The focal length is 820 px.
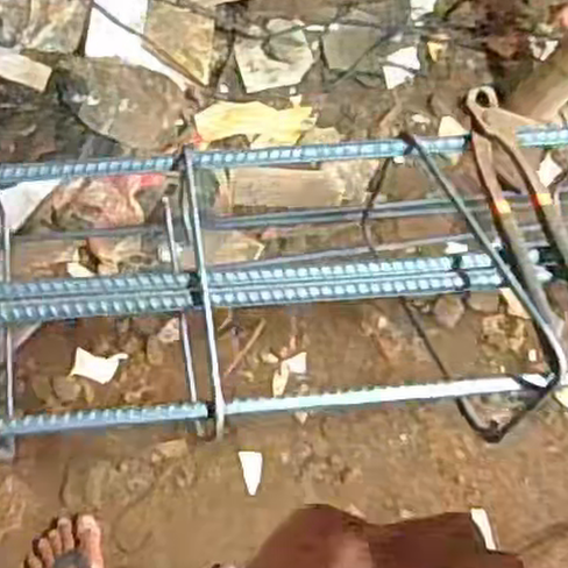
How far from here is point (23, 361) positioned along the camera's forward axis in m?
1.38

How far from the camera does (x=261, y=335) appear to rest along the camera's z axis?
1398 millimetres

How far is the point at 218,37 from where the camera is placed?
1547 millimetres

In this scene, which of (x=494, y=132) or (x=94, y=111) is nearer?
(x=494, y=132)

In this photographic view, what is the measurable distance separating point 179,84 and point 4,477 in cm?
72.2

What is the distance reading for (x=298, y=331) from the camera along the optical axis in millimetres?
1406

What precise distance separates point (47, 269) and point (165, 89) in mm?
382

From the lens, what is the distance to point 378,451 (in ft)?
4.48

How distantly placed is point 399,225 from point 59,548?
2.473ft

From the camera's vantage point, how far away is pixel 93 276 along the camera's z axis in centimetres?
141.4

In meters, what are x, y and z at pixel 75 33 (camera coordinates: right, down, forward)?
(-0.373, -0.449, 1.401)

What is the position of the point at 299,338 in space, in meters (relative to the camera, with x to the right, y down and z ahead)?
(0.020, 0.083, 1.405)

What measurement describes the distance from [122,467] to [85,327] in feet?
0.78

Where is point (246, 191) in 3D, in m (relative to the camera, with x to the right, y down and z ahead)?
(-0.068, -0.163, 1.447)

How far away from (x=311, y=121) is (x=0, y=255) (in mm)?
612

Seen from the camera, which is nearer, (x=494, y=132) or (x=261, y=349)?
(x=494, y=132)

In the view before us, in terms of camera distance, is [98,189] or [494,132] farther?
[98,189]

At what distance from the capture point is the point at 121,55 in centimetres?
141.0

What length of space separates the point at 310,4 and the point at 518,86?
444 millimetres

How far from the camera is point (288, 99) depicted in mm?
1528

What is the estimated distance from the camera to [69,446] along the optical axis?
4.441 feet
